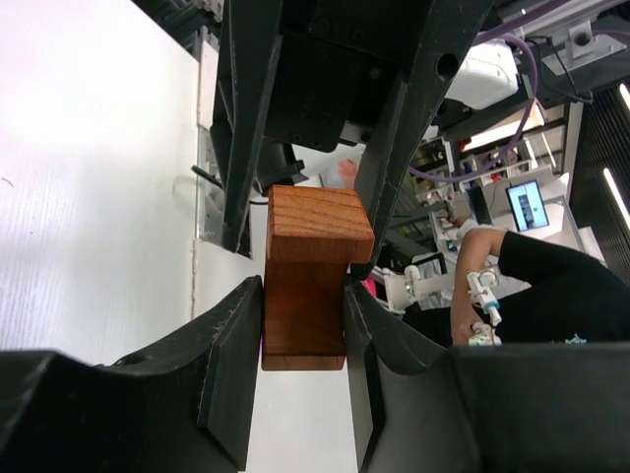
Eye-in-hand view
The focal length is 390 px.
Please verify whether the lens is less than 2 metres from point (515,183). Yes or no?
Answer:
no
Please verify whether the lens is less than 0.03 metres from point (163,359). Yes or no?
Answer:
no
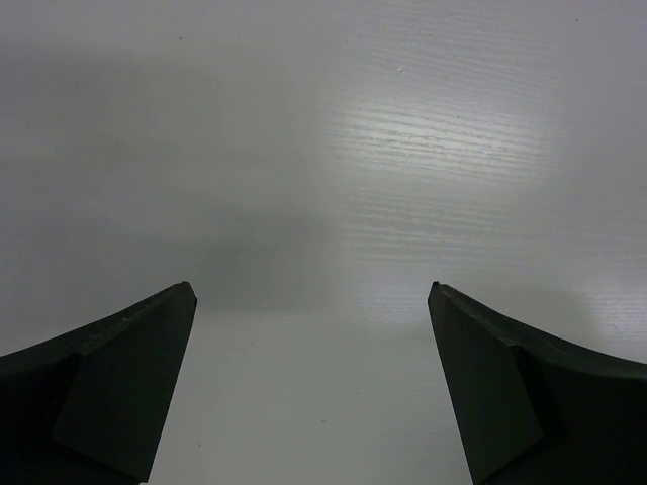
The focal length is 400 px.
Please verify whether the lens is less than 0.2 metres from point (583,310). Yes or no?
Answer:
no
Please verify whether the lens is less than 0.043 metres from point (131,377). Yes or no?
Answer:
no
